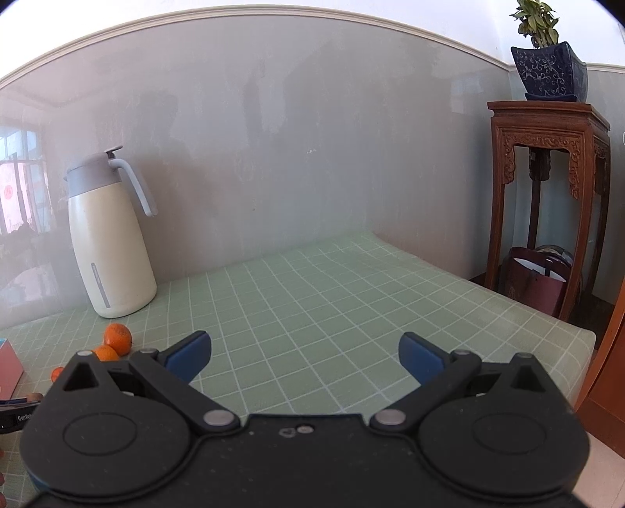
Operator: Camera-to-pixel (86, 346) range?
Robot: 0.330 metres
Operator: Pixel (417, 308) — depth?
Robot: 0.343 metres
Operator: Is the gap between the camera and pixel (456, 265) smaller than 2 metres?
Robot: Yep
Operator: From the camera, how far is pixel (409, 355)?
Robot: 0.114 metres
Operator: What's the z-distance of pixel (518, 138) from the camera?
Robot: 0.537 metres
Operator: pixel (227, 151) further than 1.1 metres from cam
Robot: Nope
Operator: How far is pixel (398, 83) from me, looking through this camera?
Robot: 0.597 metres
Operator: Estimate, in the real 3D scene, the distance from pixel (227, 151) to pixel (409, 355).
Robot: 0.514 metres
